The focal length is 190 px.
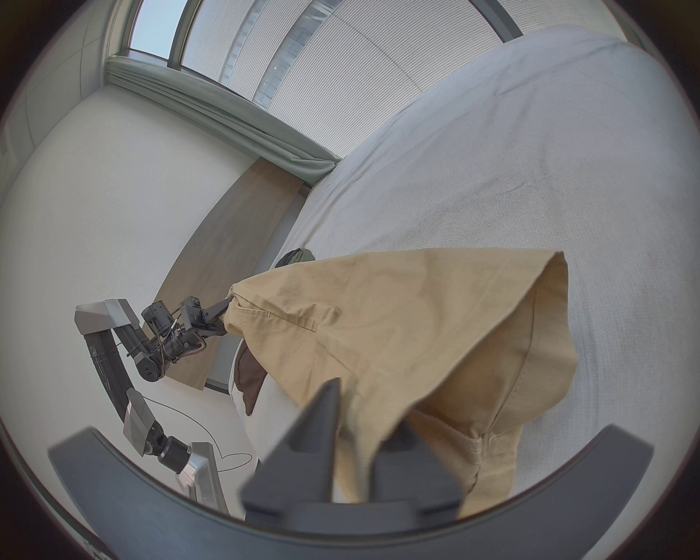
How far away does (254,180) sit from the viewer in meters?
1.103

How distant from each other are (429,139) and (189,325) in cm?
62.5

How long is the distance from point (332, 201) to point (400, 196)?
0.372m

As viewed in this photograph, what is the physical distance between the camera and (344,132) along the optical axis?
1031 millimetres

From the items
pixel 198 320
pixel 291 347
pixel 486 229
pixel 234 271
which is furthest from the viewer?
pixel 234 271

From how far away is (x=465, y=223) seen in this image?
19.2 cm

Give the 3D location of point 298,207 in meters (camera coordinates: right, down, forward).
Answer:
(-0.369, -0.520, 1.282)

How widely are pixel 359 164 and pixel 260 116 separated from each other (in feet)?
2.753

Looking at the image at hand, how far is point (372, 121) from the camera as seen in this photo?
3.100ft

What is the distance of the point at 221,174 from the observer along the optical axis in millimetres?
1024

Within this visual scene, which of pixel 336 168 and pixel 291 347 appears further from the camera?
pixel 336 168

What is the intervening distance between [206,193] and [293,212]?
0.597 meters

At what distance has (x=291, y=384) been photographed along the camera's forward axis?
17.9cm

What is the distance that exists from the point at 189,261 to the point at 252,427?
0.853 m

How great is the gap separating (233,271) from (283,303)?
88.7cm

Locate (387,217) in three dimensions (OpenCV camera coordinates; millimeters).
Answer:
(69, -114, 334)

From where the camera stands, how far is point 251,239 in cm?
102.2

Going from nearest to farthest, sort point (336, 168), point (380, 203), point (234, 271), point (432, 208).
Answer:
1. point (432, 208)
2. point (380, 203)
3. point (234, 271)
4. point (336, 168)

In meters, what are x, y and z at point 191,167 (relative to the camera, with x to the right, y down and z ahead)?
(-1.036, -0.740, 0.897)

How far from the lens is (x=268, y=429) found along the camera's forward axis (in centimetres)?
31.2

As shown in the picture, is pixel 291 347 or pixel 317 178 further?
pixel 317 178

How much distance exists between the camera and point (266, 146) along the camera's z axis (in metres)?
1.027

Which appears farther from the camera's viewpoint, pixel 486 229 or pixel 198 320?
pixel 198 320
